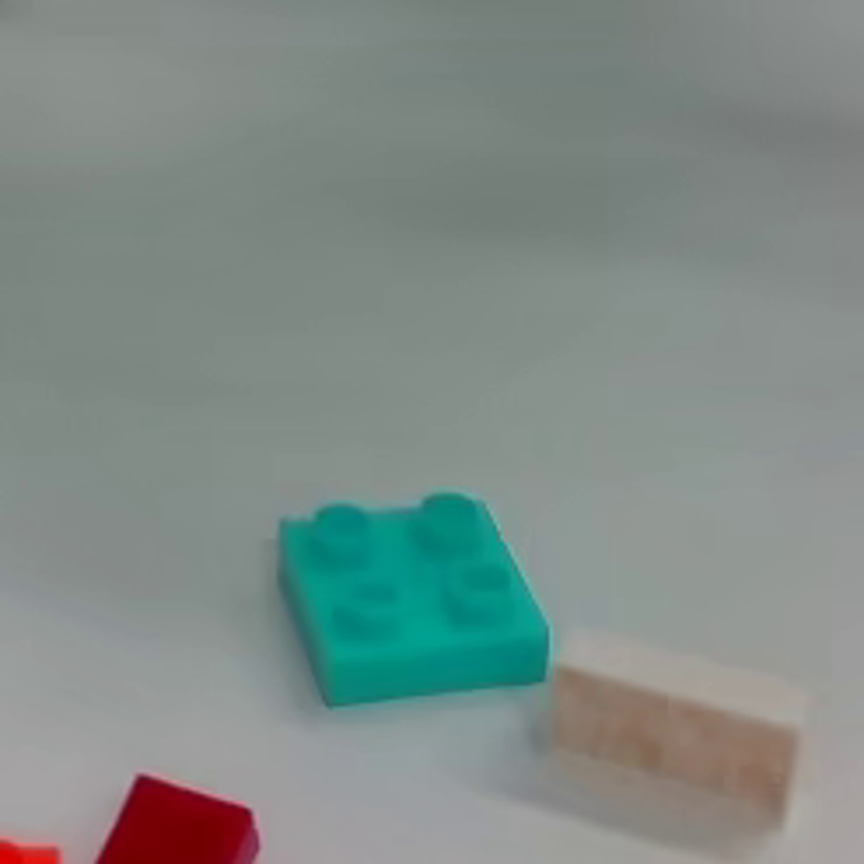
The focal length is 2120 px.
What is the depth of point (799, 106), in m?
0.46
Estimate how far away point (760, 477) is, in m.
0.34
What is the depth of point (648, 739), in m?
0.28
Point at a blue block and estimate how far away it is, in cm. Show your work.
Position in the image: (411, 603)
Edge pixels: (291, 610), (524, 583)
Apparent span = sqrt((524 - 291)^2 + (610 - 583)^2) = 235 px
Physical span: about 3.3 cm
Distance from the camera = focal length * physical span / apparent span = 2120 * 3.3 / 235 = 29.8 cm
